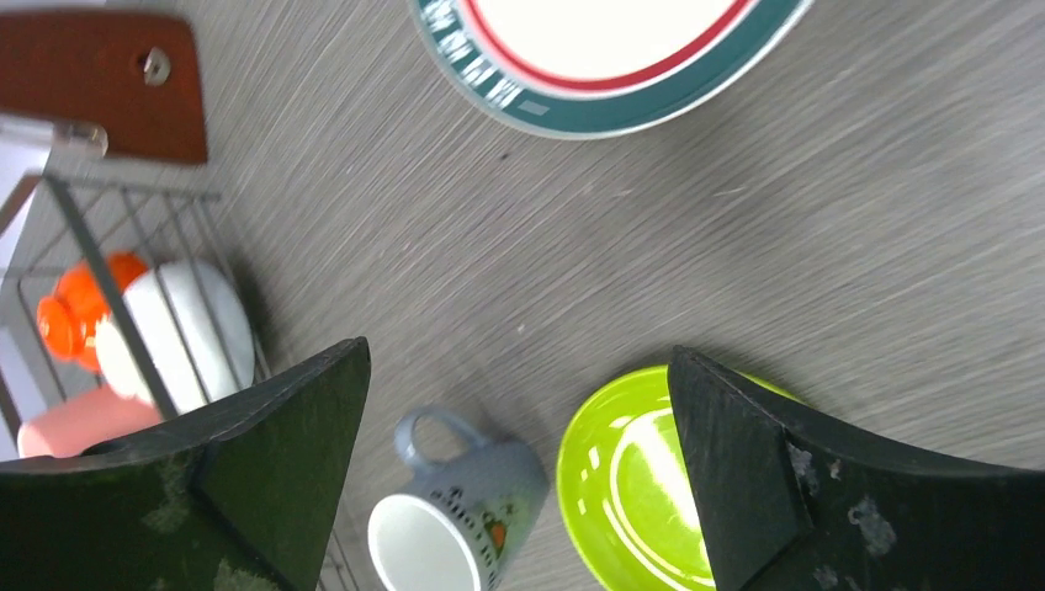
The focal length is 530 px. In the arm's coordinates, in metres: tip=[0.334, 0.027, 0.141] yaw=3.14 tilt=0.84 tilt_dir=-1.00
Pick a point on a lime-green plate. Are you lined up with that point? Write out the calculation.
Lime-green plate: pixel (625, 498)
Spot straight below the gripper: (657, 286)
Gap right in the picture ≈ -0.010 m
Gap up in the picture ≈ -0.116 m
Picture right, in the arm's axes = (cos(yaw), sin(yaw)) = (cos(3.14), sin(3.14)) = (-1.000, 0.002)
Picture up, in the arm's axes = (-sin(yaw), cos(yaw)) = (-0.002, -1.000)
Move = gap right · picture right + gap up · picture up = -0.010 · (-1.000, 0.002) + (-0.116) · (-0.002, -1.000) = (0.010, 0.116) m
New position = tip + move = (0.334, 0.027) + (0.010, 0.116) = (0.344, 0.143) m
Length of the move = √(0.010² + 0.116²) = 0.116 m
Lined up (within 0.02 m)? 0.116 ≥ 0.02, so no
